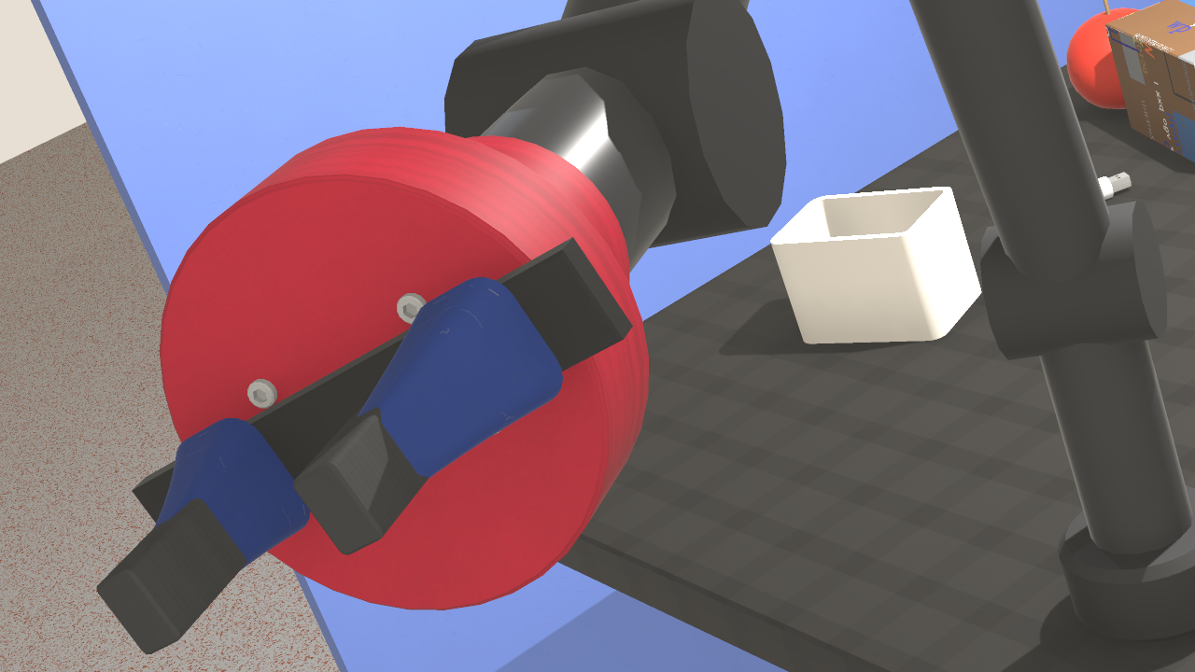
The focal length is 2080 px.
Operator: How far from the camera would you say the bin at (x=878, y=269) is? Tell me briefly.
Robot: The bin at (x=878, y=269) sits about 113.4 cm away.
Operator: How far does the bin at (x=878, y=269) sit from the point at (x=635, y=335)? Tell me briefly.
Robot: Best guess: 80.4 cm.
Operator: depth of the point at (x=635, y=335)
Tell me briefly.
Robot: Approximately 34.4 cm.
